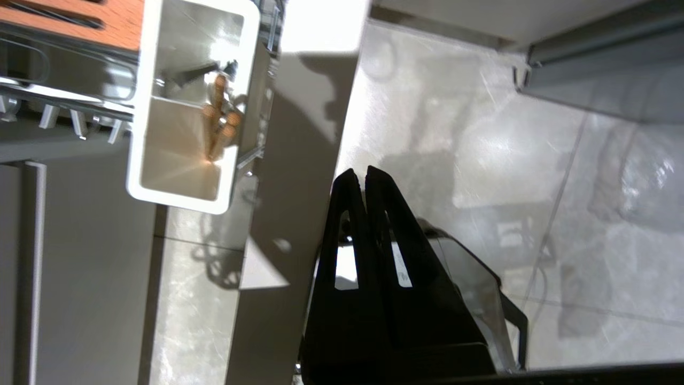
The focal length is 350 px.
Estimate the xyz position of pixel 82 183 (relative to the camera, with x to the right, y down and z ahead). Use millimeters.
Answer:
(-376, -20, 502)

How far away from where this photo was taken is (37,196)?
1.365 ft

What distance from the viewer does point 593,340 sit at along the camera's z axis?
1087 mm

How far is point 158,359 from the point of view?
93.7cm

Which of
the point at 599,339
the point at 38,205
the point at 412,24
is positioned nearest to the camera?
the point at 38,205

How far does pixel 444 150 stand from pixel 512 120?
191 mm

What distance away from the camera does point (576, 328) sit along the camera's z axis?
1073mm

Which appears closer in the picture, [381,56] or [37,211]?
[37,211]

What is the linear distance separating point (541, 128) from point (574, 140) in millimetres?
97

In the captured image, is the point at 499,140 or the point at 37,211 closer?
the point at 37,211

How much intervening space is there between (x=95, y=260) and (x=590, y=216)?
1170mm

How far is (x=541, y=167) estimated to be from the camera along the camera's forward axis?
3.021 feet

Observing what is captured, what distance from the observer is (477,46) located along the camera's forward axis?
84.7 centimetres

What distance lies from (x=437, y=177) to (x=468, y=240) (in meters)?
0.210

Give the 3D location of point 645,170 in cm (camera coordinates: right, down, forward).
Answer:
(77.3, -6.8, 85.9)

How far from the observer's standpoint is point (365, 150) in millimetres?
906

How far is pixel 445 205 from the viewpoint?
3.112 ft
